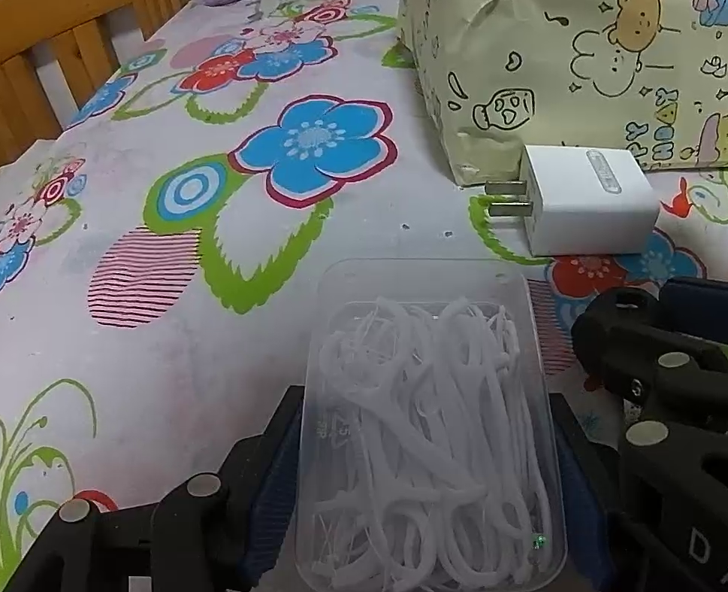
1. I want the depth gap: how far behind the surface at (x=398, y=279) is the surface at (x=164, y=356)?
A: 1.4 inches B: 0.8 inches
B
2. please estimate depth for the surface at (x=441, y=212)
A: 7.0 inches B: 24.6 inches C: 13.1 inches
A
3. Range to the surface at (x=359, y=566)?
A: 17.0 inches B: 37.1 inches C: 7.7 inches D: 3.5 inches
D
4. Depth of the surface at (x=710, y=162) from the viewer?
A: 6.7 inches B: 55.1 inches C: 27.3 inches D: 13.5 inches
A
5. Please report the distance between the lens and the surface at (x=240, y=188).
A: 15.7 inches B: 59.6 inches C: 30.6 inches D: 8.1 inches
D
